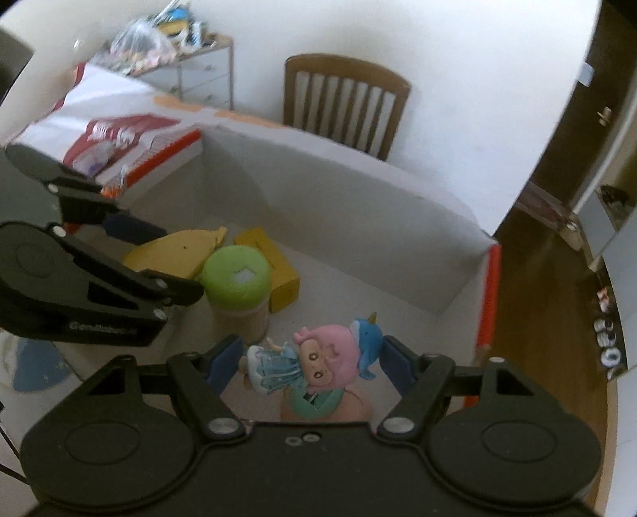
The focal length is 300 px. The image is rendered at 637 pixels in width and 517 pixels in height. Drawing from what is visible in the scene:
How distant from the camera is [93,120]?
44.6cm

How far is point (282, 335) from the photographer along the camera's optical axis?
24.5cm

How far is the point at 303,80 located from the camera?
938 millimetres

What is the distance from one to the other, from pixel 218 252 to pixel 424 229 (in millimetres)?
153

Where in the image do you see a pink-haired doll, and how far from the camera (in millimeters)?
(311,358), 127 millimeters

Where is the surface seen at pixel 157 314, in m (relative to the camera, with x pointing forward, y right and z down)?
(0.119, -0.070, 0.019)

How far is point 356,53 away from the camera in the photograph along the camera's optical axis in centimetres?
82.9

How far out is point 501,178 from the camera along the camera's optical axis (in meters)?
0.917

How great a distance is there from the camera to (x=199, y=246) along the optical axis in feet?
0.672

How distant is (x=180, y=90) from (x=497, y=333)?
1.691 meters

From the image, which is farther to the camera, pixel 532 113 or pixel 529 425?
pixel 532 113

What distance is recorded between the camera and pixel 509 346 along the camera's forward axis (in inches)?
44.69

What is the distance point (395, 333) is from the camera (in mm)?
256

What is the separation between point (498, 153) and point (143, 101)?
112.5 centimetres

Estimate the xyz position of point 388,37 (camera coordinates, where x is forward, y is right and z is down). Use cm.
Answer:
(74.0, 25.5, -78.6)

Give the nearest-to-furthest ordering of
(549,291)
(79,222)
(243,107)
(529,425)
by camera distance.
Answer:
(529,425), (79,222), (243,107), (549,291)

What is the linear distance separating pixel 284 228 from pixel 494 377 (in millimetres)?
243

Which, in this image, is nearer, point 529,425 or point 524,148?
point 529,425
